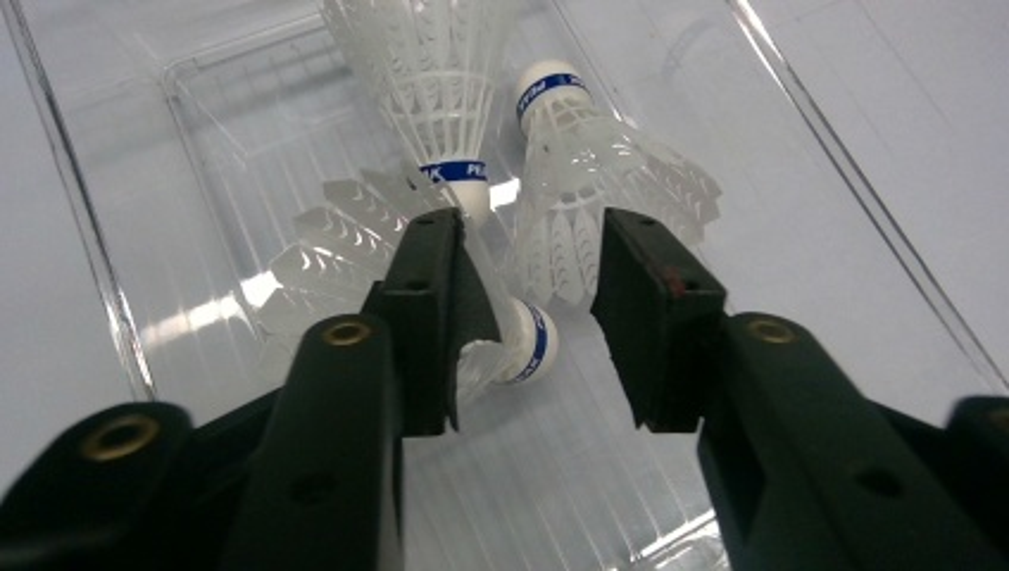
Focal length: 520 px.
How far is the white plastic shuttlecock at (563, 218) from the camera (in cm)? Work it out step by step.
Actual span ≈ 6.0 cm
Opposite edges: (513, 282), (634, 129)
Span in pixels = √((634 - 513)² + (282 - 129)²) = 195 px
Distance = focal length × actual span / span in pixels = 520 × 6.0 / 195 = 16.0 cm
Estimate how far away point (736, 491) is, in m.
0.07
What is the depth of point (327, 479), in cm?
5.5
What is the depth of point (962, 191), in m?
0.20
